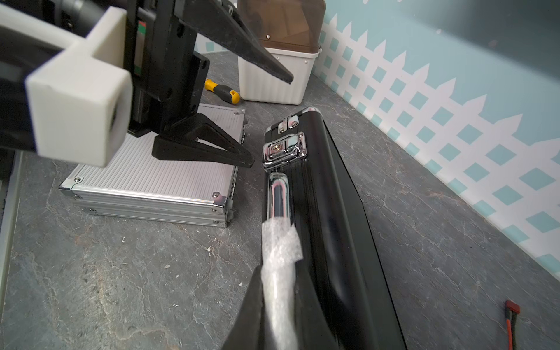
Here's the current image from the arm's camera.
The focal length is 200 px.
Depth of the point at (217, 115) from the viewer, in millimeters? 364 millimeters
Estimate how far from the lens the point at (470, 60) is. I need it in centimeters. 37.4 centimeters
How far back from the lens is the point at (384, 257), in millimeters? 314 millimeters
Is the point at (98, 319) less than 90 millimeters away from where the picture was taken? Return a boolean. False
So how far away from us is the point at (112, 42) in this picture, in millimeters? 96 millimeters
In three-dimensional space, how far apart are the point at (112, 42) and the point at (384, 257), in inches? 15.2 inches
